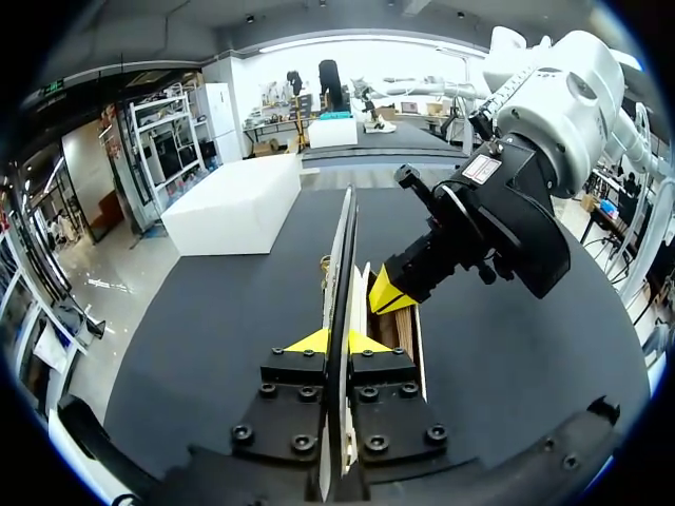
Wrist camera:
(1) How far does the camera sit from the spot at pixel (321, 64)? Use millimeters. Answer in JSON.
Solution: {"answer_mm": 3257}
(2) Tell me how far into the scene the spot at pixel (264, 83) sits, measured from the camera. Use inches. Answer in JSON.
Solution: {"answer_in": 160.8}
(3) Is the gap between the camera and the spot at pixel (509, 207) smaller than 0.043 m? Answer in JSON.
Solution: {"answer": false}
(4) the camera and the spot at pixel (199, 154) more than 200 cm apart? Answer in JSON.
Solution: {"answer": true}
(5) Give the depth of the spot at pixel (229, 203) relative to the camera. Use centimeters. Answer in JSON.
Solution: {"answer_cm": 44.9}
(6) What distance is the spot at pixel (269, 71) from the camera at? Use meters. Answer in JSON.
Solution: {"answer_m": 3.889}
